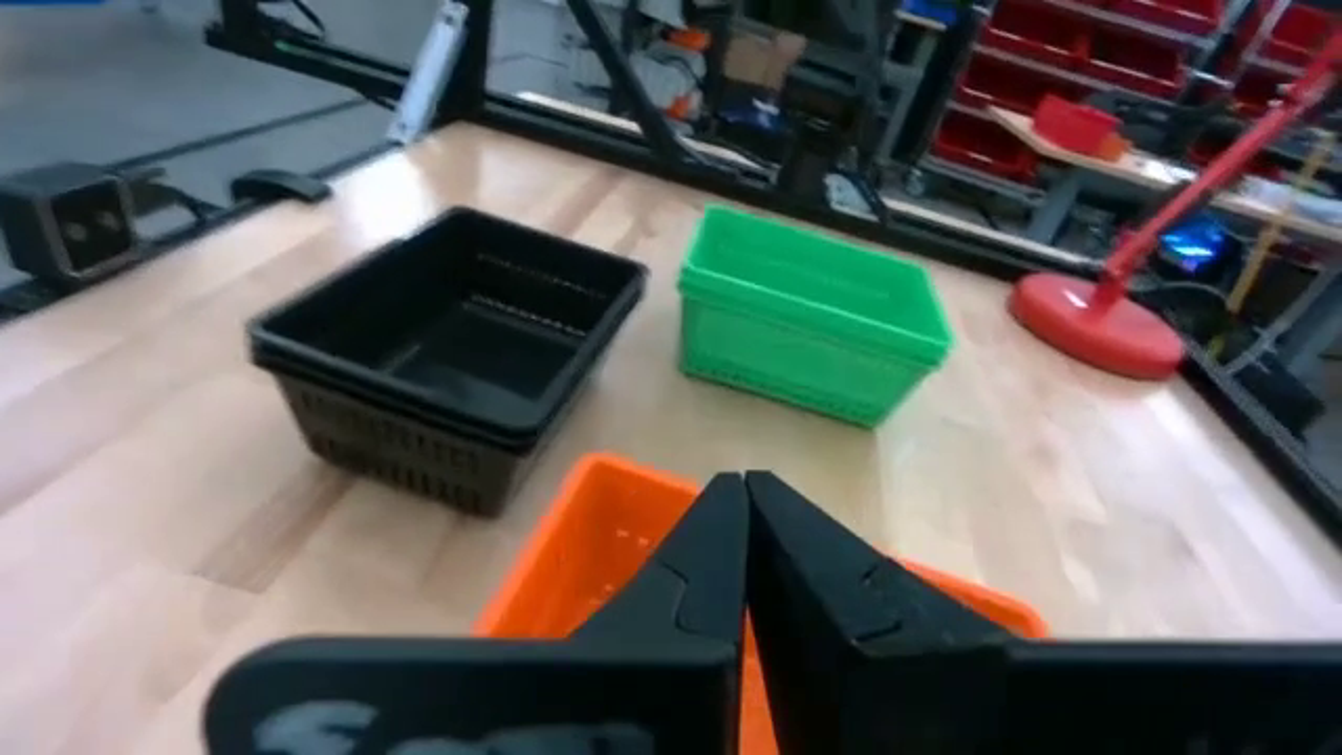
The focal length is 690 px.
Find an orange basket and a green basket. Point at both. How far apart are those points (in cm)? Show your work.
Orange basket: pixel (621, 502), depth ≈ 22.1 cm
Green basket: pixel (812, 317), depth ≈ 35.4 cm
Difference across the image ≈ 11.4 cm
Depth difference = 35.4 − 22.1 = 13.3 cm
Total distance = √(difference across the image² + depth difference²) = √(11.4² + 13.3²) = 17.5 cm
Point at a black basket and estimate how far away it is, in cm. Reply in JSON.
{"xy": [430, 355], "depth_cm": 34.1}
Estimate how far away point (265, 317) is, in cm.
24.0
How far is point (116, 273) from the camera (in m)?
0.350
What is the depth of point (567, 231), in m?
0.523
